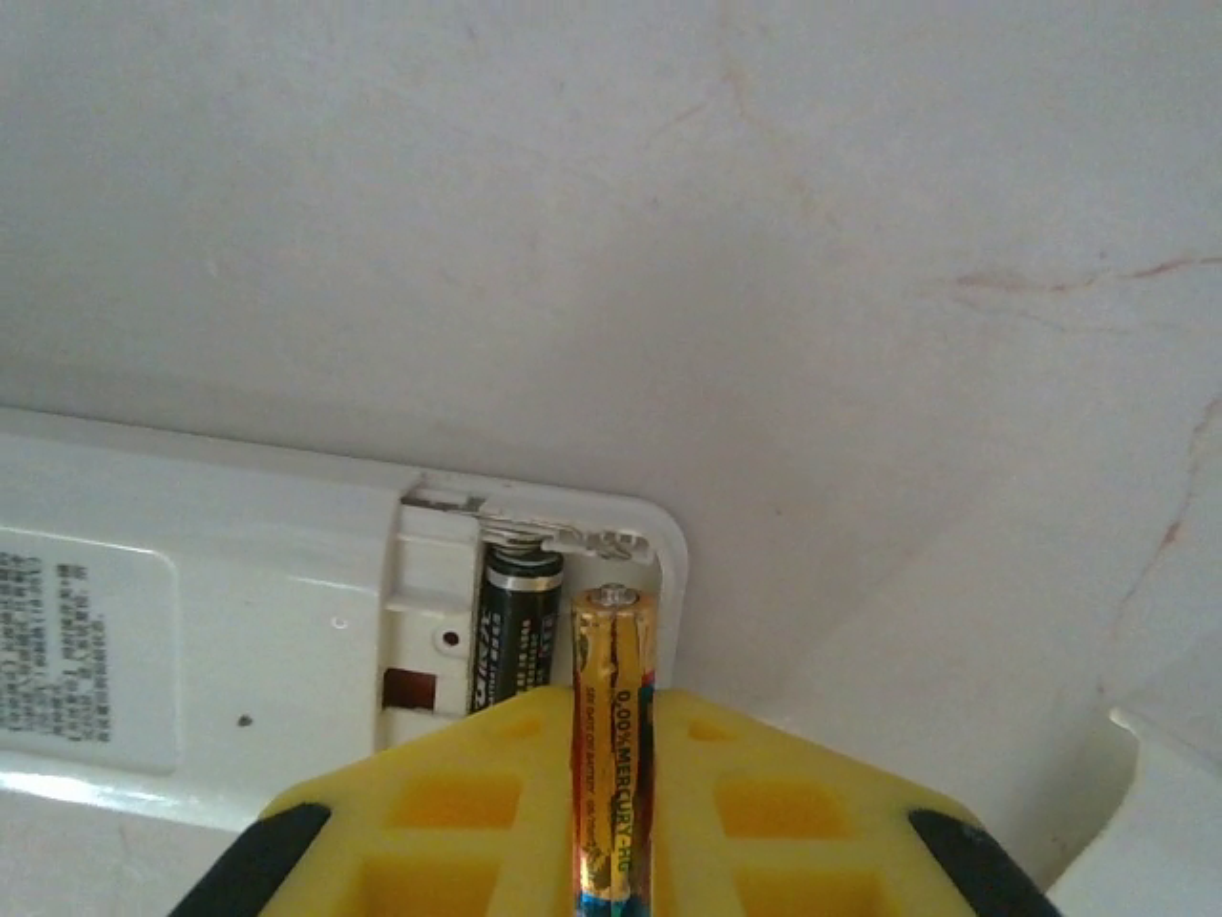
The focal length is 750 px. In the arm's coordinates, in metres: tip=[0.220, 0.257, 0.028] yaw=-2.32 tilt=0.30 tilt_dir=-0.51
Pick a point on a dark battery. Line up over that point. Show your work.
Dark battery: pixel (520, 593)
Going straight down, the gripper lands at: (618, 726)
Error right in the image: about -0.012 m
Error up in the image: about 0.017 m
Image right, in the arm's axes = (cos(yaw), sin(yaw)) = (cos(-2.32), sin(-2.32)) = (-0.681, -0.732)
Image up, in the arm's axes = (-sin(yaw), cos(yaw)) = (0.732, -0.681)
Move = error right * image right + error up * image up = -0.012 * (-0.681, -0.732) + 0.017 * (0.732, -0.681) = (0.021, -0.003) m
Target = tip + move = (0.220, 0.257) + (0.021, -0.003) = (0.241, 0.254) m
Length of the move = sqrt(0.021^2 + (-0.003)^2) = 0.021 m
Lined up before moving (within 0.02 m)? 0.021 >= 0.02, so no
